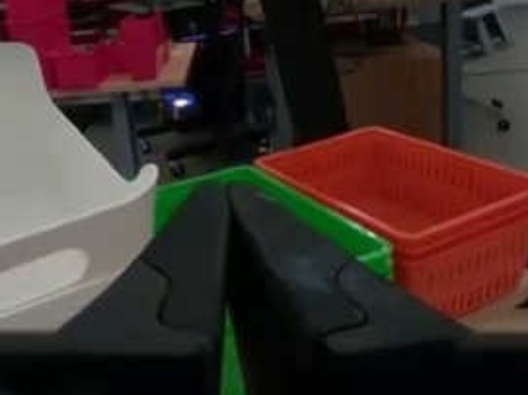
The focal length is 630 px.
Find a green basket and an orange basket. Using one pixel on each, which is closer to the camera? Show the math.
Green basket: at (373, 246), depth ≈ 31.6 cm
Orange basket: at (398, 168), depth ≈ 46.6 cm
Compare the depths: 31.6 < 46.6
Answer: green basket
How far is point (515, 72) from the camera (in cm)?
429.9
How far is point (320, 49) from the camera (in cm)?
55.8
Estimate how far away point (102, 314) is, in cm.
6.2
